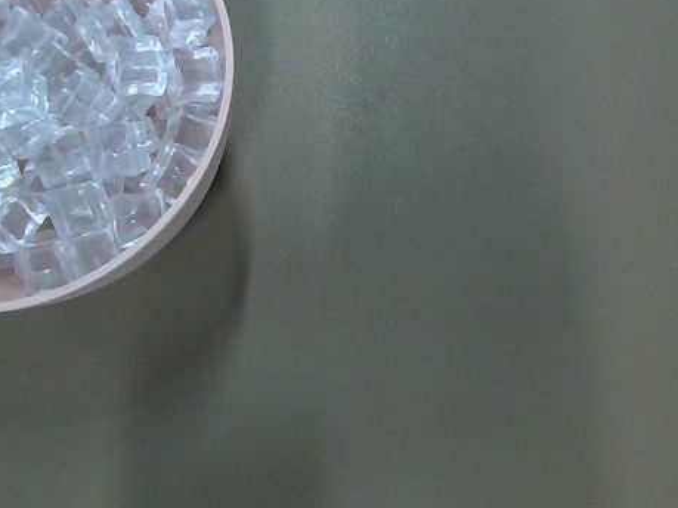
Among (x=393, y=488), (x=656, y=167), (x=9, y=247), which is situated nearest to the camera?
(x=9, y=247)

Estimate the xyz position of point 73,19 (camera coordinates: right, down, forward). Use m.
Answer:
(-0.131, -0.115, 0.330)

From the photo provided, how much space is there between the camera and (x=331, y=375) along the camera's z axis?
35.1cm

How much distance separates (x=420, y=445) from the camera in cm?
34.4

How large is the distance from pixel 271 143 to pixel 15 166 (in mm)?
130

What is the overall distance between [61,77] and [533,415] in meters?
0.282

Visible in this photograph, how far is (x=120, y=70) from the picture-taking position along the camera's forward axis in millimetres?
317

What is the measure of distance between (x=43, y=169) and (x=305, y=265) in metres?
0.136

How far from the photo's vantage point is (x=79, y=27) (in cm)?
32.7

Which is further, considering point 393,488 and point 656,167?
point 656,167

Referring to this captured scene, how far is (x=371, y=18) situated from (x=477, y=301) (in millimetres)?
173

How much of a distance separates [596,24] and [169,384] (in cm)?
30.8

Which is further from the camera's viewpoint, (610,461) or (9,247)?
(610,461)

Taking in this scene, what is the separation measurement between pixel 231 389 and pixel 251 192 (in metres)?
0.104

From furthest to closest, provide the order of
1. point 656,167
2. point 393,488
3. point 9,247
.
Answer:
point 656,167 > point 393,488 > point 9,247

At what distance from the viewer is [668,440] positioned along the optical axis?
34.3cm

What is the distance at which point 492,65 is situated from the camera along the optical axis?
383mm

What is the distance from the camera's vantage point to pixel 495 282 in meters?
0.359

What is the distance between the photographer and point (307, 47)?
386 millimetres

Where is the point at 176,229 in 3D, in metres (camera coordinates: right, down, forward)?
(-0.070, -0.010, 0.292)

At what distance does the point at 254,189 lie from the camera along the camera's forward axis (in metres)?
0.371

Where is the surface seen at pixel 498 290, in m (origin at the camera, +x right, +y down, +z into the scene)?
(0.083, 0.019, 0.358)

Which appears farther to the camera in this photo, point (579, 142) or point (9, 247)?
point (579, 142)
